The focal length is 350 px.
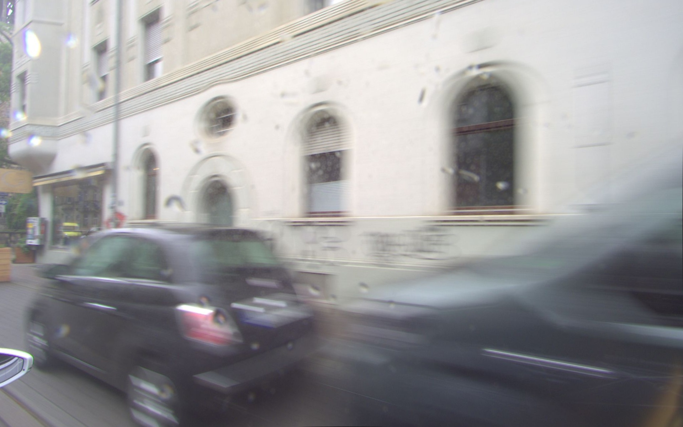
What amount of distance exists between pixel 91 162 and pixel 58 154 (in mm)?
2907

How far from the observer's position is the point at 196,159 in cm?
877

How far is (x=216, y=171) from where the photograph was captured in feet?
27.3

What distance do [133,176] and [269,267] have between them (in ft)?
29.8

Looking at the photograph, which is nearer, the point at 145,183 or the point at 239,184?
the point at 239,184

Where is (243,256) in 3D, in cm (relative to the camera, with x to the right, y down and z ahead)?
(-108, 38, 384)

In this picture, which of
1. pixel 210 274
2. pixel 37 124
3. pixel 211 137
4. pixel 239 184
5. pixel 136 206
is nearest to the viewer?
pixel 210 274

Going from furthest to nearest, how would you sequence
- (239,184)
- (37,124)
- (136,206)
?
(37,124) → (136,206) → (239,184)

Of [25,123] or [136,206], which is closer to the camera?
[136,206]

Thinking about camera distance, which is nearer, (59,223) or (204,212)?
(204,212)

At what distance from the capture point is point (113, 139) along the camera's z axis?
36.6ft

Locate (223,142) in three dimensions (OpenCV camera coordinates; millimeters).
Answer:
(-2788, -1758, 8215)

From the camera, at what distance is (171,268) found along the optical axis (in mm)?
2659

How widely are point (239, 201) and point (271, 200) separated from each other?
3.23 feet

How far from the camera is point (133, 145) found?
10402 mm

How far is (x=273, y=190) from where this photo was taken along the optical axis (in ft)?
23.9

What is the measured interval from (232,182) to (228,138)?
1.00 meters

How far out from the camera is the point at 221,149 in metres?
8.24

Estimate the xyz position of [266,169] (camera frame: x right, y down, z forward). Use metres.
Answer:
(-1.60, -1.04, 7.41)

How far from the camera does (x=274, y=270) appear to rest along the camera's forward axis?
3.47 metres

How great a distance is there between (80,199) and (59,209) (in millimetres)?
2239

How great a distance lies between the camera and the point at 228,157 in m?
8.06

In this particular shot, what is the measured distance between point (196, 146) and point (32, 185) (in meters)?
10.6
